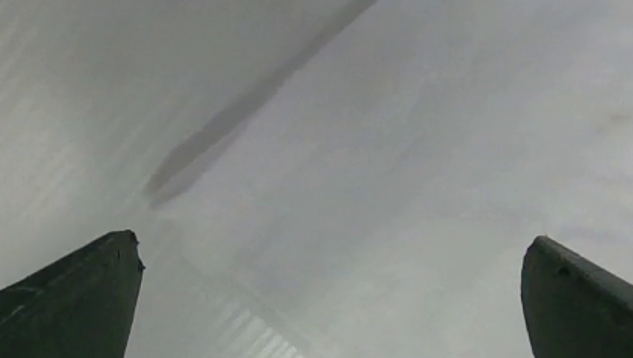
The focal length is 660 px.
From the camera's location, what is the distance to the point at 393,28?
0.640 ft

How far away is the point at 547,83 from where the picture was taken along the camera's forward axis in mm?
209

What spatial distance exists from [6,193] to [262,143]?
7.6 cm

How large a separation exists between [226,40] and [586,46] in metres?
0.112

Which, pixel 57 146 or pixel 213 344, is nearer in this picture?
pixel 57 146

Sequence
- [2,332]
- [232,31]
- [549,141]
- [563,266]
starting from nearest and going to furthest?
[2,332]
[563,266]
[232,31]
[549,141]

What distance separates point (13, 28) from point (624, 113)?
18.9 cm

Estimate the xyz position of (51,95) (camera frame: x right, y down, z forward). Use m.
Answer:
(-0.074, -0.023, 0.186)

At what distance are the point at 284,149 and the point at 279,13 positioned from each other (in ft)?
0.133

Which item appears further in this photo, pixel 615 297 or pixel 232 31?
pixel 232 31

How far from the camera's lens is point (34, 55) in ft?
0.596

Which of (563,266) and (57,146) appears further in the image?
(57,146)

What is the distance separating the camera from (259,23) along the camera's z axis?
0.189 meters

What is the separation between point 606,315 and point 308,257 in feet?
0.400

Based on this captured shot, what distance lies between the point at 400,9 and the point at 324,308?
0.327 feet

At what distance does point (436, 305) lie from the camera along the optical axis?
0.750 feet

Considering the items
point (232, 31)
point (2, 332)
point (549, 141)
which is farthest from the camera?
point (549, 141)

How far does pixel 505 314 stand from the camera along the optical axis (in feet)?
0.769

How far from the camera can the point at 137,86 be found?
18.9 cm

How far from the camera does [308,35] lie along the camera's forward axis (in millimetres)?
192

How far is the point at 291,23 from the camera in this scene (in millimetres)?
190

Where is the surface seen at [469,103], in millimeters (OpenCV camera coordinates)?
(48, -24, 206)

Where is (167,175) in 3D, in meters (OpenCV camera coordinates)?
(-0.044, -0.001, 0.198)
